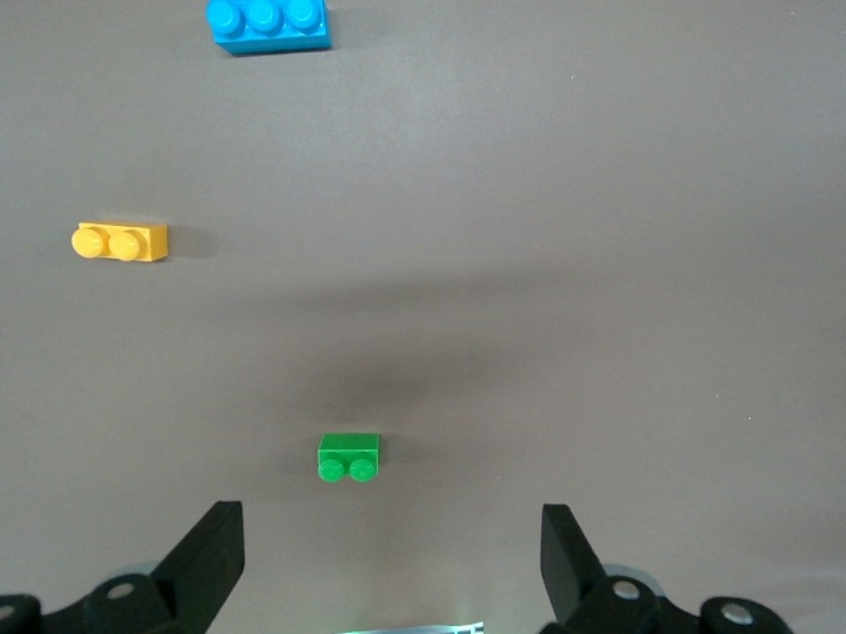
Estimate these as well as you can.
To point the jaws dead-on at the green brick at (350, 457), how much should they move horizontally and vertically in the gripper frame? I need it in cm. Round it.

In gripper coordinates, pointing the fingers straight at the green brick at (350, 457) calls for a shift of 7 centimeters to the left and 11 centimeters down.

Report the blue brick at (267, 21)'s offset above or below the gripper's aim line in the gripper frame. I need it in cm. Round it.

The up/down move of the end effector in its own frame that lines it up with the blue brick at (267, 21) is 28 centimeters up.

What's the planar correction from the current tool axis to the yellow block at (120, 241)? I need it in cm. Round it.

In the end effector's frame, pointing the fingers straight at the yellow block at (120, 241) calls for a shift of 26 centimeters to the left and 11 centimeters up.

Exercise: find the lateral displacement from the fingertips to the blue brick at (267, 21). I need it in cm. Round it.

For the blue brick at (267, 21): 12 centimeters to the left.

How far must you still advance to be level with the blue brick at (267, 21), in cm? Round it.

Approx. 27 centimeters.

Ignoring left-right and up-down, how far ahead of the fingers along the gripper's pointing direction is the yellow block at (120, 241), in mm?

Estimated 297 millimeters.

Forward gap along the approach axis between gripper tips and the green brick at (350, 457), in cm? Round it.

Close to 37 centimeters.

